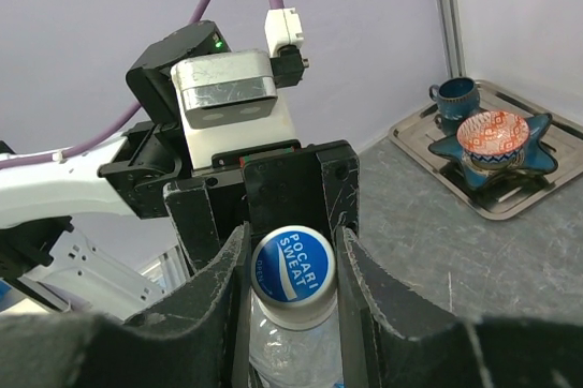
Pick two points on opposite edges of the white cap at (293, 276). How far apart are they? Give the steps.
True size ≈ 3.7 cm
Endpoints: (293, 225), (293, 329)
Size in the image = 329 − 225 = 104 px
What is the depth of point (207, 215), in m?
0.212
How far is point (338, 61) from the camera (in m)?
0.871
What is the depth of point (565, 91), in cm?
77.7
